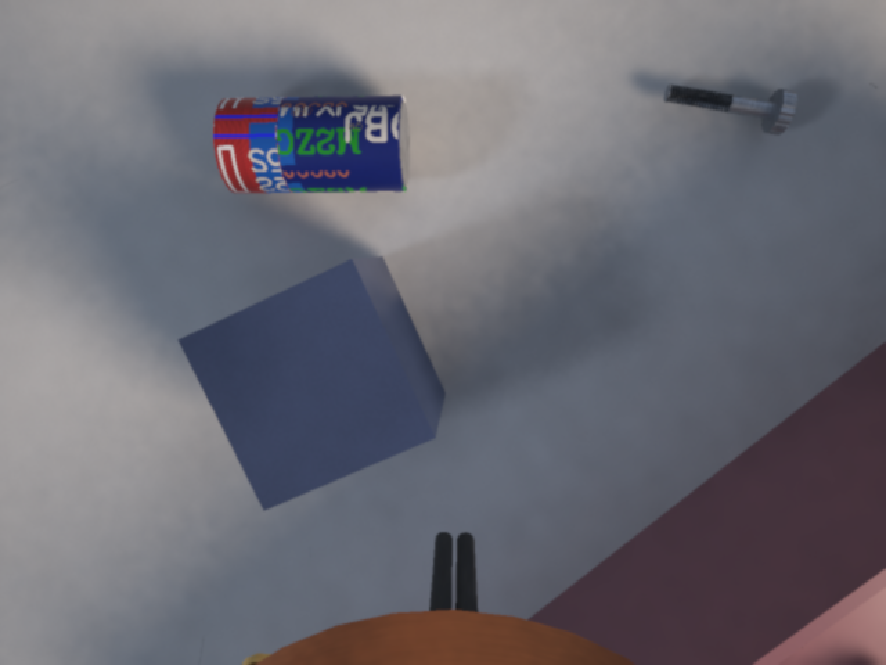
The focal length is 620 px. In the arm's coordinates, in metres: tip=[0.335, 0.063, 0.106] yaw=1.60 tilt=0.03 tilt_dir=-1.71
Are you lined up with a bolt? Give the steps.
Bolt: at (741, 105)
Spot straight below the gripper: (464, 436)
Error right in the picture ≈ 0.075 m
Error up in the picture ≈ 0.100 m
Picture right, in the arm's axes = (cos(yaw), sin(yaw)) = (cos(1.60), sin(1.60)) = (-0.029, 1.000)
Picture up, in the arm's axes = (-sin(yaw), cos(yaw)) = (-1.000, -0.029)
Move = error right · picture right + error up · picture up = 0.075 · (-0.029, 1.000) + 0.100 · (-1.000, -0.029) = (-0.102, 0.072) m
New position = tip + move = (0.335, 0.063) + (-0.102, 0.072) = (0.233, 0.135) m
Length of the move = √((-0.102)² + 0.072²) = 0.125 m
Lined up (within 0.02 m)? 0.125 ≥ 0.02, so no
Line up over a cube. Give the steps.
Cube: at (319, 380)
Spot straight below the gripper: (464, 436)
Error right in the picture ≈ -0.034 m
Error up in the picture ≈ 0.028 m
Picture right, in the arm's axes = (cos(yaw), sin(yaw)) = (cos(1.60), sin(1.60)) = (-0.029, 1.000)
Picture up, in the arm's axes = (-sin(yaw), cos(yaw)) = (-1.000, -0.029)
Move = error right · picture right + error up · picture up = -0.034 · (-0.029, 1.000) + 0.028 · (-1.000, -0.029) = (-0.027, -0.035) m
New position = tip + move = (0.335, 0.063) + (-0.027, -0.035) = (0.308, 0.028) m
Length of the move = √((-0.027)² + (-0.035)²) = 0.044 m
Lined up already (within 0.02 m)? 0.044 ≥ 0.02, so no
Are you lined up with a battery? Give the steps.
Battery: at (313, 144)
Spot straight below the gripper: (464, 436)
Error right in the picture ≈ -0.040 m
Error up in the picture ≈ 0.086 m
Picture right, in the arm's axes = (cos(yaw), sin(yaw)) = (cos(1.60), sin(1.60)) = (-0.029, 1.000)
Picture up, in the arm's axes = (-sin(yaw), cos(yaw)) = (-1.000, -0.029)
Move = error right · picture right + error up · picture up = -0.040 · (-0.029, 1.000) + 0.086 · (-1.000, -0.029) = (-0.085, -0.042) m
New position = tip + move = (0.335, 0.063) + (-0.085, -0.042) = (0.250, 0.021) m
Length of the move = √((-0.085)² + (-0.042)²) = 0.095 m
Lined up (within 0.02 m)? 0.095 ≥ 0.02, so no
